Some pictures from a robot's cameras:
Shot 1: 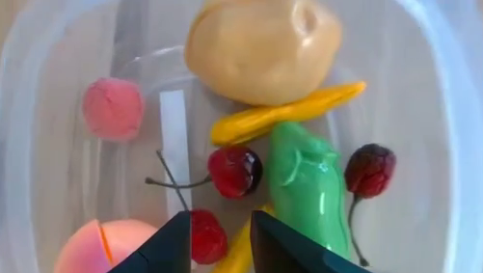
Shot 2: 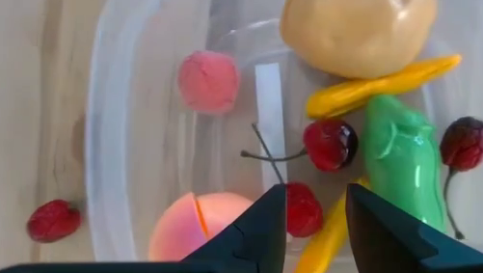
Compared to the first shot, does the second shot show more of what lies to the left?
yes
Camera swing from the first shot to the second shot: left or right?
left
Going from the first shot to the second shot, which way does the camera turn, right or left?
left
